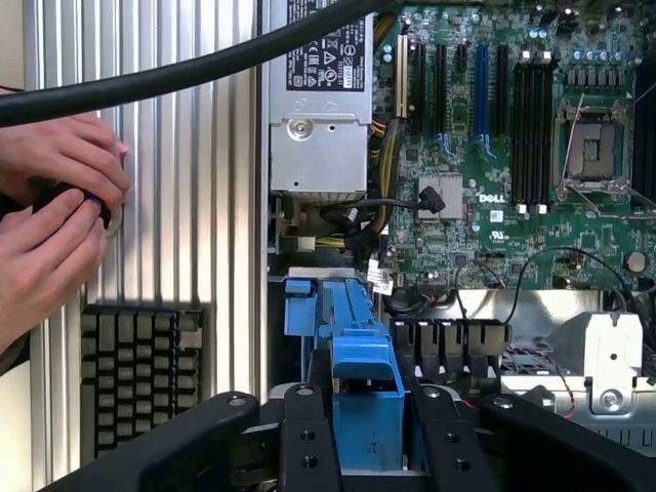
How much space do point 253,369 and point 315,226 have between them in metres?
0.167

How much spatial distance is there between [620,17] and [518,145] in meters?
0.166

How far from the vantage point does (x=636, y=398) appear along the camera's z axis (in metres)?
0.339

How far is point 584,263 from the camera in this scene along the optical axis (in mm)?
412

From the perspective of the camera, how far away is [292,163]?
0.261 m

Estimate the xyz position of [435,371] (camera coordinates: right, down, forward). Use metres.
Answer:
(0.090, 0.102, 0.338)

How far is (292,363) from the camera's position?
304mm

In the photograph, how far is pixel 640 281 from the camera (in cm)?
41.5

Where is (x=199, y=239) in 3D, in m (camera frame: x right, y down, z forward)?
(-0.138, -0.012, 0.432)

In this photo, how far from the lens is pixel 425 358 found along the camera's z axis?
341 millimetres

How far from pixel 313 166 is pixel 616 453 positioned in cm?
21.5

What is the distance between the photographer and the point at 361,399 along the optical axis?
0.113 metres

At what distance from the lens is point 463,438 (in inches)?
3.33

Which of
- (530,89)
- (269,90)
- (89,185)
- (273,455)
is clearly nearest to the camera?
(273,455)

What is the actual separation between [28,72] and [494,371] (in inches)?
21.49

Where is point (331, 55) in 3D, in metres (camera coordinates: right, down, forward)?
(0.003, -0.125, 0.257)

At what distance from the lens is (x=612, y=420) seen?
0.339m

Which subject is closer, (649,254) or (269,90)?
(269,90)

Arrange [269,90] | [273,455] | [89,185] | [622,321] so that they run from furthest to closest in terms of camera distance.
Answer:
[89,185] → [622,321] → [269,90] → [273,455]

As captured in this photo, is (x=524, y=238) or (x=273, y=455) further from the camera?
(x=524, y=238)

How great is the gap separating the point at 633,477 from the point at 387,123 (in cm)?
29.7

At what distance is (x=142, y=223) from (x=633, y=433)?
503 mm

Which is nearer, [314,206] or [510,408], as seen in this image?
[510,408]
